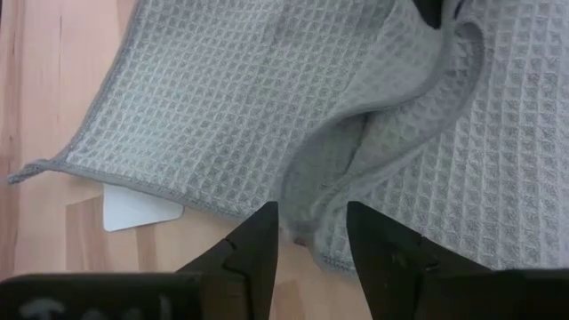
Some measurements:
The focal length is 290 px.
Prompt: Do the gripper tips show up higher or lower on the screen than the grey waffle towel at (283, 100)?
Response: Lower.

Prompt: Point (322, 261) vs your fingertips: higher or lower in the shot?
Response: Lower.

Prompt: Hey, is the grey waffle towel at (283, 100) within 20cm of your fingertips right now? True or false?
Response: True.

